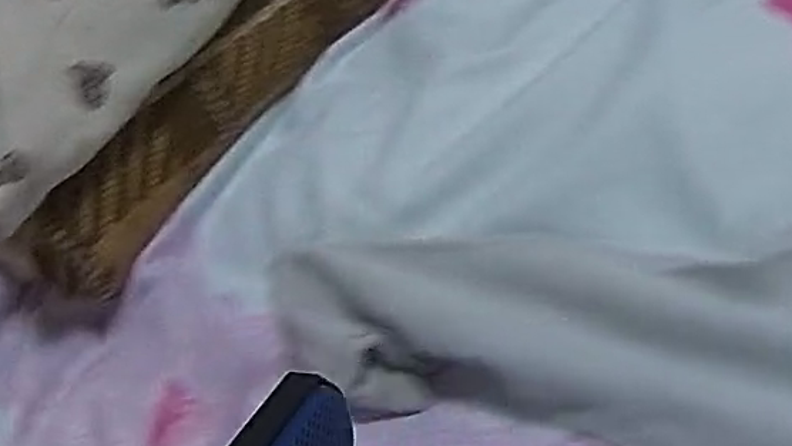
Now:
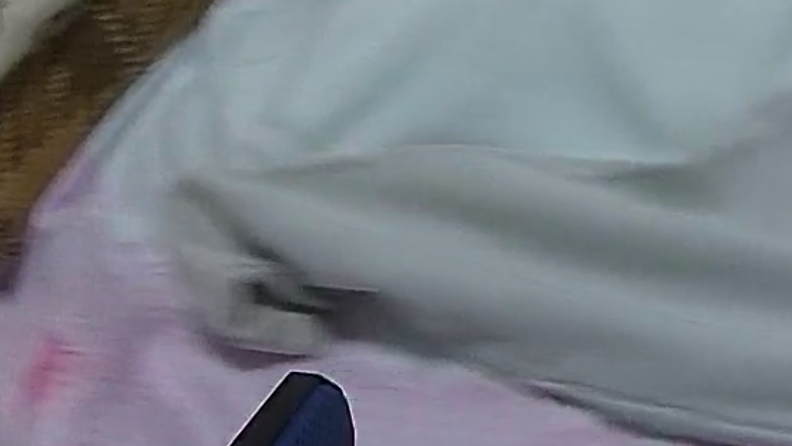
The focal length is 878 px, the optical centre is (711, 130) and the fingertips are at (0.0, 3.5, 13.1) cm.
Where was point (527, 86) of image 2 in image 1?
[605, 183]
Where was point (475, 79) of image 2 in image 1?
[557, 172]
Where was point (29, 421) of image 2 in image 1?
out of view
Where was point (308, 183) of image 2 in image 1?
[410, 260]
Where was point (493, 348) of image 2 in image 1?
[582, 415]
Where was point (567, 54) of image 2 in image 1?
[641, 157]
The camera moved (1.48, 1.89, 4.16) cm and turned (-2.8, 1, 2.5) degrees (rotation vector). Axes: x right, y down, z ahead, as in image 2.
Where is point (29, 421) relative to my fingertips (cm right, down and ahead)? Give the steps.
Same point in image 1: out of view, so can't triangulate
Depth by eye ≈ 17.0 cm
Right of the camera ≈ -18.0 cm
Down from the camera ≈ 7.7 cm
Offset = (right, down, depth) - fingertips = (-18.0, 7.7, 17.0) - (0.0, 3.5, 13.1) = (-18.0, 4.2, 3.9) cm
Between the fingers? no
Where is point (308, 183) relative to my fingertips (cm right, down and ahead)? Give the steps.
Same point in image 1: (410, 260)
Lens distortion: too large to triangulate
Depth by eye ≈ 24.0 cm
Right of the camera ≈ -11.9 cm
Down from the camera ≈ 1.6 cm
Offset = (right, down, depth) - fingertips = (-11.9, 1.6, 24.0) - (0.0, 3.5, 13.1) = (-11.9, -1.9, 10.9) cm
Between the fingers? no
